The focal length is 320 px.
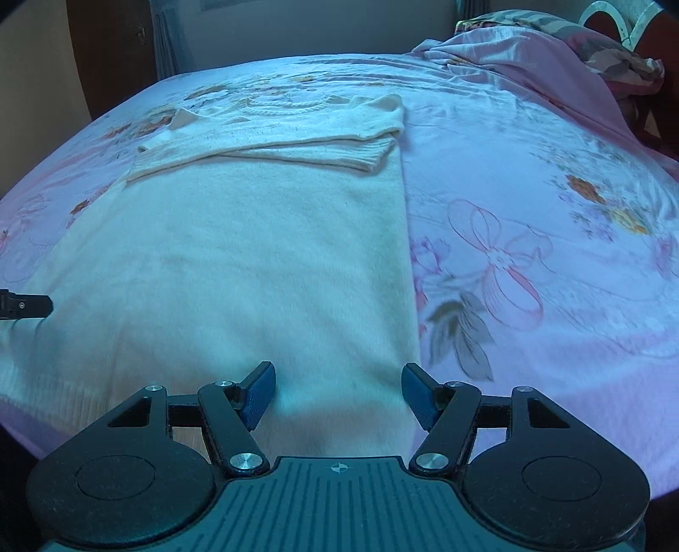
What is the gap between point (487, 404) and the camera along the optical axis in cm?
8.3

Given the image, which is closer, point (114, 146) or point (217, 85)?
point (114, 146)

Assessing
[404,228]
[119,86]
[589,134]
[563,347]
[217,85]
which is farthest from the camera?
[119,86]

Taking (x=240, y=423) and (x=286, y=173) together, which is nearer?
(x=240, y=423)

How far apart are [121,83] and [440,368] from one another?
2.78 m

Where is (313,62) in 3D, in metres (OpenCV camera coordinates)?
(-0.085, -0.768, 0.848)

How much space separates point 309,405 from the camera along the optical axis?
14.9 cm

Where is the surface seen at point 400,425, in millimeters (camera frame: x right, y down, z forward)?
(29, 63, 141)

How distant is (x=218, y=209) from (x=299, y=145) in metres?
0.14

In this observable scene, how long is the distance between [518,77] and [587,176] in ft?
1.60

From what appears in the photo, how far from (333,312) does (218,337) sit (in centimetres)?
7.0

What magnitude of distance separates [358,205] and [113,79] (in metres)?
2.70

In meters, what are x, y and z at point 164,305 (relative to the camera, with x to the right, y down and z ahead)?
(-0.119, 0.008, 0.191)

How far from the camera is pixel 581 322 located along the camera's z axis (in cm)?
17.1

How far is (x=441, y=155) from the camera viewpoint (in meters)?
0.32

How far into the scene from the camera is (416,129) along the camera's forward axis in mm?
374

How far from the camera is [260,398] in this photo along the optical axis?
0.379 feet

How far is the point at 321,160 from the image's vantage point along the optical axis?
0.31m

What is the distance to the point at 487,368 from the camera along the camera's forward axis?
159mm

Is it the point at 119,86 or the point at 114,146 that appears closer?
the point at 114,146

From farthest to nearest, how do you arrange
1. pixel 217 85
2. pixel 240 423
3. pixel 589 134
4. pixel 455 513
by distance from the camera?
1. pixel 217 85
2. pixel 589 134
3. pixel 240 423
4. pixel 455 513

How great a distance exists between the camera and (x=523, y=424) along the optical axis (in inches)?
2.52

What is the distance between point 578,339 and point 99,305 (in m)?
0.34
